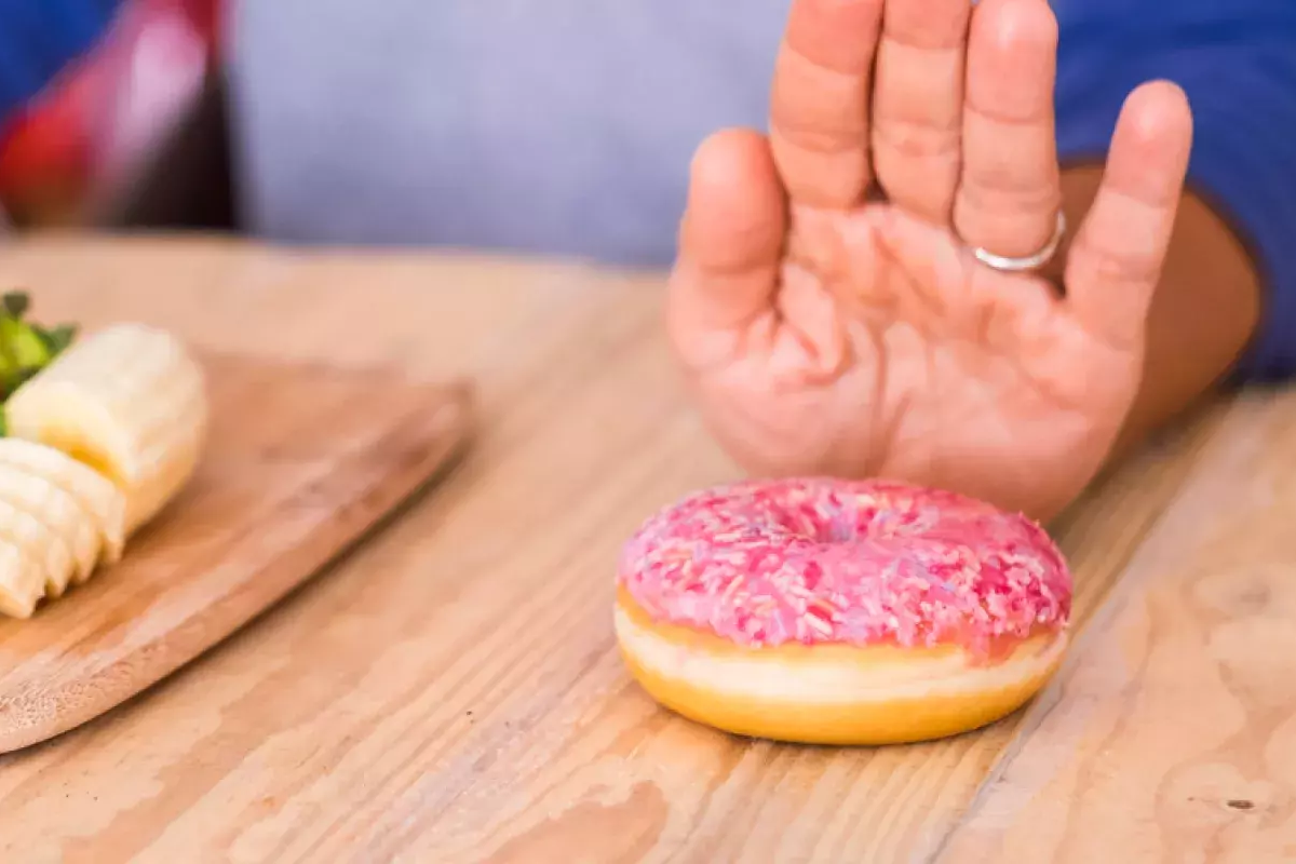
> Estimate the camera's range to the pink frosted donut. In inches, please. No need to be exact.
20 inches.
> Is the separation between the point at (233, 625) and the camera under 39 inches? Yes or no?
Yes.
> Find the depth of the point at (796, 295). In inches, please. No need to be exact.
24 inches from the camera.
